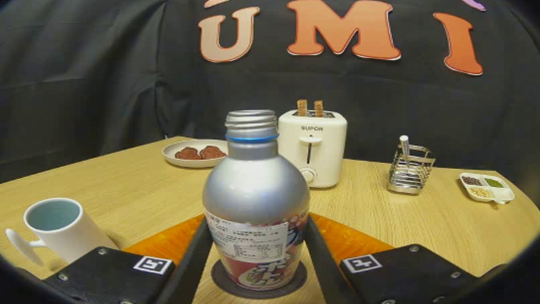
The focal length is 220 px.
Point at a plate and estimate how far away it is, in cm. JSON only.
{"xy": [191, 164], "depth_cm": 49.8}
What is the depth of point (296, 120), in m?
0.39
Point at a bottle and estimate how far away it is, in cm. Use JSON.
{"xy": [256, 188], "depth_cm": 10.6}
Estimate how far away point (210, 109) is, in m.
0.94
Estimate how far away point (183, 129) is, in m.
0.98
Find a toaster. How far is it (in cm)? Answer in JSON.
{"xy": [313, 133], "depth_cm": 38.8}
